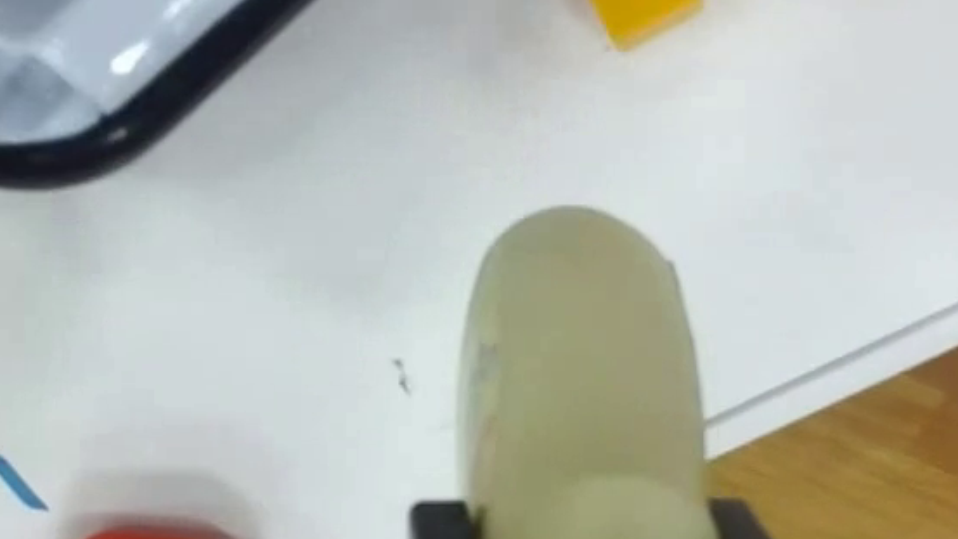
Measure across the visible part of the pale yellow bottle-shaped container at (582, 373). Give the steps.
Actual size ≈ 2.8 cm
Edges: (478, 523), (707, 498)
Size in the image = √((707 − 478)² + (523 − 498)²) = 230 px
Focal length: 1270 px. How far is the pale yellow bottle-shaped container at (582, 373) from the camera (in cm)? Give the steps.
Depth = focal length × actual size / size in the image = 1270 × 2.8 / 230 = 15.5 cm
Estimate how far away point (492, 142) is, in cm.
28.1
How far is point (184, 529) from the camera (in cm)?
33.5
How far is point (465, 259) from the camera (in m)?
0.295
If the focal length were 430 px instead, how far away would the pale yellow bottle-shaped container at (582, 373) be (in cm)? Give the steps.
Depth = focal length × actual size / size in the image = 430 × 2.8 / 230 = 5.2 cm
